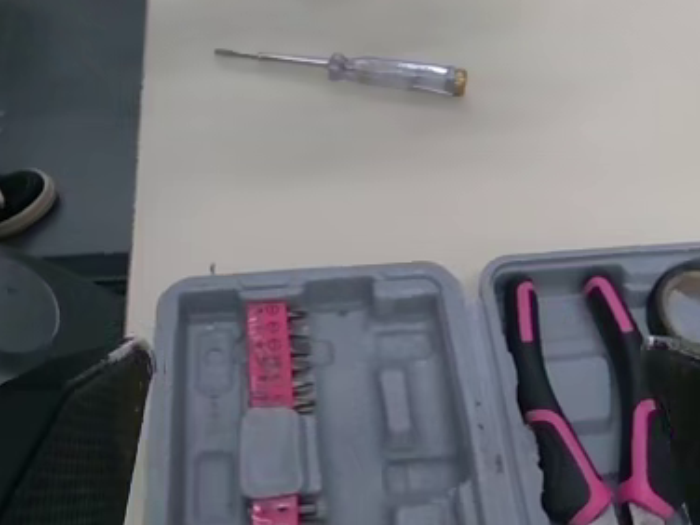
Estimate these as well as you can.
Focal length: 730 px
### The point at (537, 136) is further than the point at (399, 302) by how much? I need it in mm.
~66 mm

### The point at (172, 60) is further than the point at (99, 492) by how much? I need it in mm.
~314 mm

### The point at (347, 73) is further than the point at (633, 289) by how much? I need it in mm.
~83 mm

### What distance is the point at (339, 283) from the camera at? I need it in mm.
~295 mm

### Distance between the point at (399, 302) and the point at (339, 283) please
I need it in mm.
~25 mm

